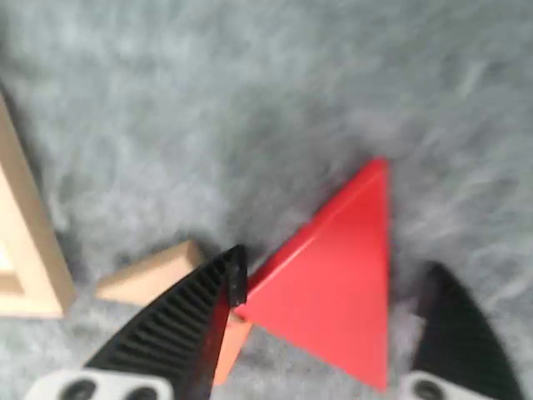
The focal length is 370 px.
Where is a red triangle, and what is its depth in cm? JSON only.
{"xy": [317, 295], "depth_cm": 11.0}
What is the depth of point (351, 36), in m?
0.08
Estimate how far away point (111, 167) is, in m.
0.10
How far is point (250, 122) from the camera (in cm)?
9.3
